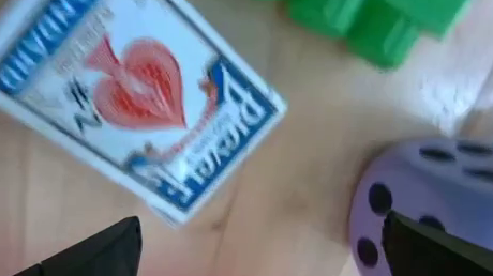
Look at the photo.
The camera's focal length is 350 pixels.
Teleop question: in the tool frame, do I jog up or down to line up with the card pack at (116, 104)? up
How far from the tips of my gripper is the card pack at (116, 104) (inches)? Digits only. 2.7
